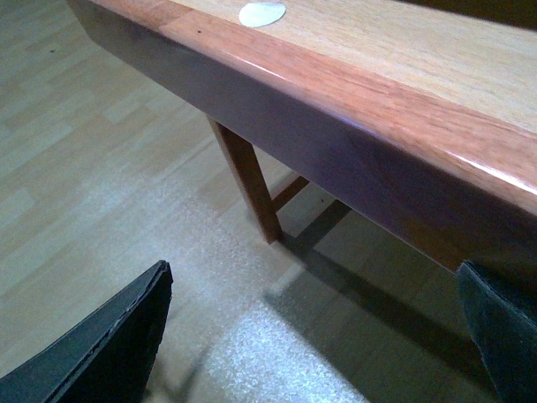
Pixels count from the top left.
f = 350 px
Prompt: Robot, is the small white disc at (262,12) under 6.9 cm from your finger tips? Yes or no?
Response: no

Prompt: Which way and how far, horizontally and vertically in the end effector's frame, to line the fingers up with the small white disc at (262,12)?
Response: left: 1.9 cm; up: 6.0 cm

